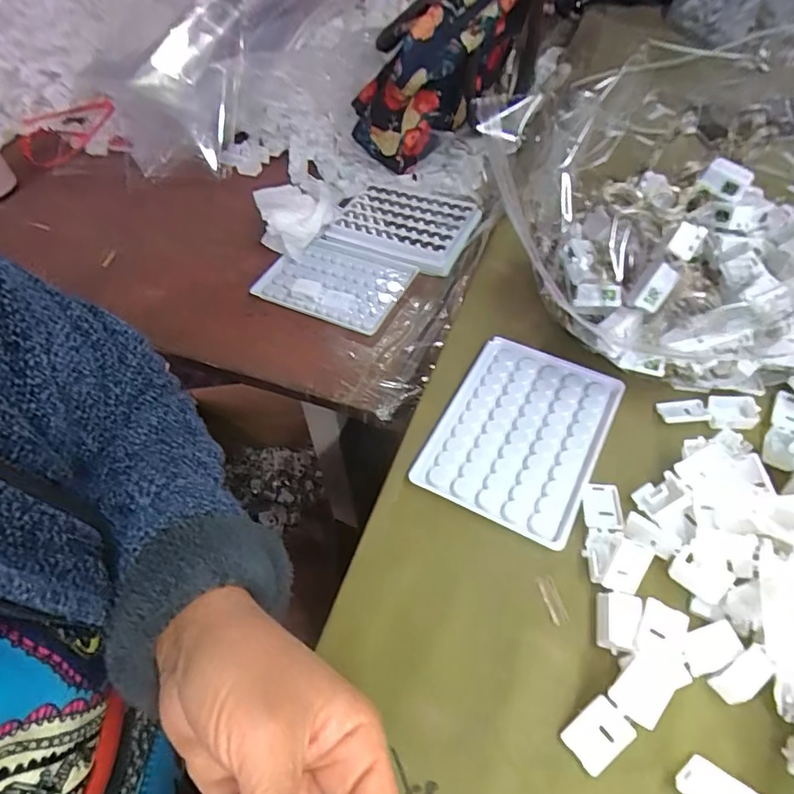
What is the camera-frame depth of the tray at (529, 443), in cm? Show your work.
Opposite edges: (546, 353), (484, 518)
Physical size parallel to the image plane ~ 11.0 cm
Size in the image = sqrt((546 - 484)**2 + (518 - 353)**2) = 176 px
Focal length ~ 540 px
Distance from the camera = focal length * physical size / size in the image = 540 * 11.0 / 176 = 33.8 cm
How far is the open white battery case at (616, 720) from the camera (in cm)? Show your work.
Opposite edges: (678, 657), (577, 761)
Physical size parallel to the image plane ~ 6.5 cm
Size in the image = sqrt((678 - 577)**2 + (761 - 657)**2) = 145 px
Distance from the camera = focal length * physical size / size in the image = 540 * 6.5 / 145 = 24.2 cm
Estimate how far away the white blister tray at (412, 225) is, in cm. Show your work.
Opposite edges: (346, 199), (466, 245)
Physical size parallel to the image plane ~ 12.5 cm
Size in the image = sqrt((466 - 346)**2 + (245 - 199)**2) = 129 px
Distance from the camera = focal length * physical size / size in the image = 540 * 12.5 / 129 = 52.3 cm
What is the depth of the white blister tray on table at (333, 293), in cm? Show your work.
Opposite edges: (250, 293), (417, 271)
Physical size parallel to the image plane ~ 15.5 cm
Size in the image = sqrt((417 - 250)**2 + (293 - 271)**2) = 168 px
Distance from the camera = focal length * physical size / size in the image = 540 * 15.5 / 168 = 49.8 cm
